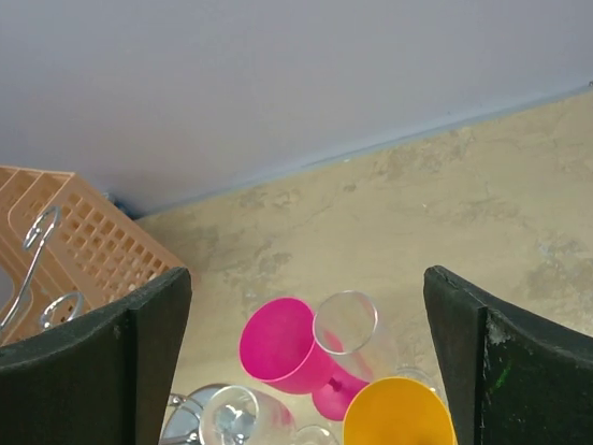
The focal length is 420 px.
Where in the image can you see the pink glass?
(281, 344)

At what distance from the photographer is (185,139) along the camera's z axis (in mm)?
787

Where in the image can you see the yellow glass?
(399,433)

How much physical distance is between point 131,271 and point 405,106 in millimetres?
503

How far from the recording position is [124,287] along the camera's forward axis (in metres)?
0.620

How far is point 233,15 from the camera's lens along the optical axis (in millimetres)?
599

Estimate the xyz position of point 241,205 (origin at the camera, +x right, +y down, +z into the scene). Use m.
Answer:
(-0.104, -0.031, 0.804)

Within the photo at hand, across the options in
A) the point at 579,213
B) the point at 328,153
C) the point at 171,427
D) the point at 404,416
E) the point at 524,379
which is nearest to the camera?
the point at 524,379

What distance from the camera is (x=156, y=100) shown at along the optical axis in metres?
0.723

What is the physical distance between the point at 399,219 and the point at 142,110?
0.477 m

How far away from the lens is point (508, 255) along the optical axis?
1.691 ft

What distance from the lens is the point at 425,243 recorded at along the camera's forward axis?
57.8cm

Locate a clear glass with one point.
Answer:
(349, 325)

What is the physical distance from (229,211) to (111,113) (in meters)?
0.268

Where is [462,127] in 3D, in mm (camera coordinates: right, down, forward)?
(269, -154, 676)

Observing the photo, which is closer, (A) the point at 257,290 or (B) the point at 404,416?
(B) the point at 404,416

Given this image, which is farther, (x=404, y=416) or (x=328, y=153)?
(x=328, y=153)

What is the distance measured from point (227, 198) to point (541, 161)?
546mm

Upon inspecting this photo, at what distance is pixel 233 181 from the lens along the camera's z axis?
85.6 cm

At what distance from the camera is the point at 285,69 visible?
659 mm
